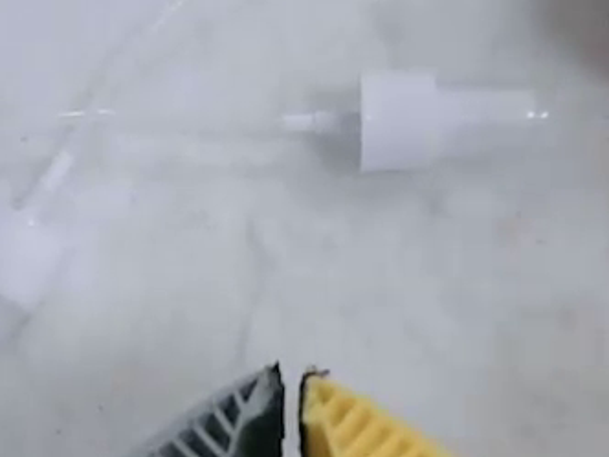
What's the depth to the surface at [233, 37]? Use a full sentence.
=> The depth of the surface at [233, 37] is 22.3 cm.
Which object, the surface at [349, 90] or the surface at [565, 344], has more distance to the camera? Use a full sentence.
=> Between the surface at [565, 344] and the surface at [349, 90], the one that lies farther from the camera is the surface at [349, 90].
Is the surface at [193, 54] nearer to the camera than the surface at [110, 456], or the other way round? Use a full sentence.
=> Looking at the surface at [110, 456] and the surface at [193, 54], the camera sits closer to the surface at [110, 456].
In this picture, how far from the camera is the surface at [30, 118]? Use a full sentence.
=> Measured from the camera, the surface at [30, 118] is 21.9 cm away.
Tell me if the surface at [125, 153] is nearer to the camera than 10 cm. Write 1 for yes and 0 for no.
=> 0
